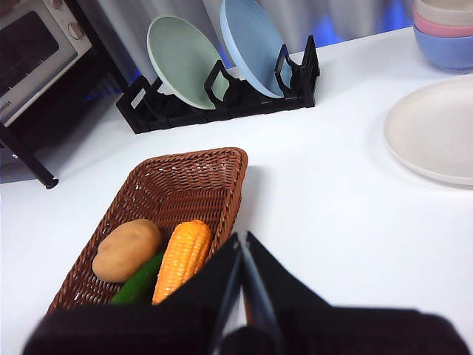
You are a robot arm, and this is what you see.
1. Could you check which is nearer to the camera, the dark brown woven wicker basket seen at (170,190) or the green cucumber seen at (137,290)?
green cucumber
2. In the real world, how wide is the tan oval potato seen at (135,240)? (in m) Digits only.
0.057
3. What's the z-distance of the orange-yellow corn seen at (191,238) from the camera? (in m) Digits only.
0.372
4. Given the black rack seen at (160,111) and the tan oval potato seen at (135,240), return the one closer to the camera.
tan oval potato
